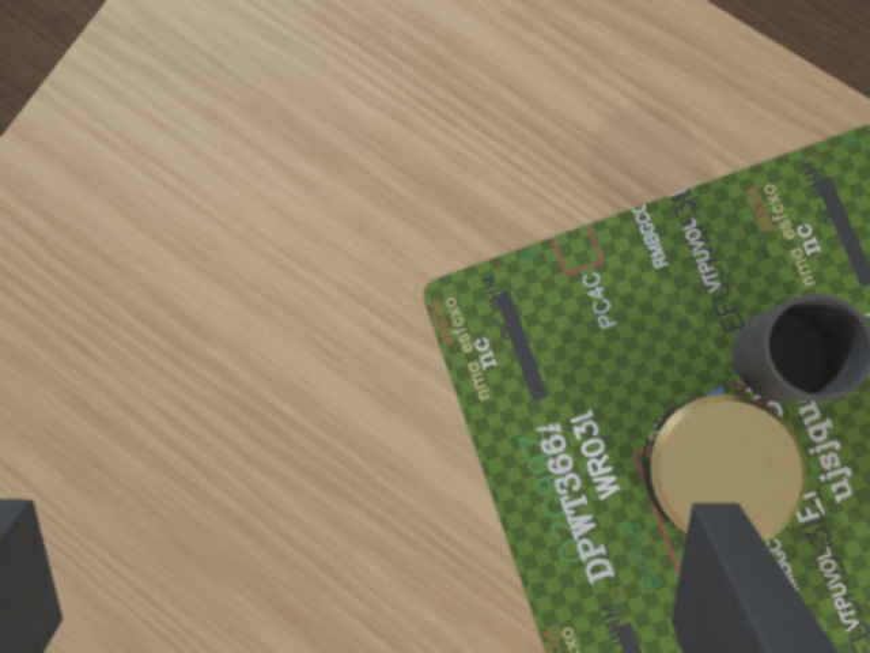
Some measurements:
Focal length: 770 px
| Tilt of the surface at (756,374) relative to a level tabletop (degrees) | 89 deg |
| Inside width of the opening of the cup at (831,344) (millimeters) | 52 millimetres |
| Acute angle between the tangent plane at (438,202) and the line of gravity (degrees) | 90 deg |
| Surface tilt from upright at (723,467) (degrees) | 90 deg |
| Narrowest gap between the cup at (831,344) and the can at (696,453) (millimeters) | 8 millimetres |
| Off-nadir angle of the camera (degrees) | 9 deg |
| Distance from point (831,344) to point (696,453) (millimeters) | 108 millimetres |
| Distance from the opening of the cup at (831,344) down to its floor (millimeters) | 53 millimetres |
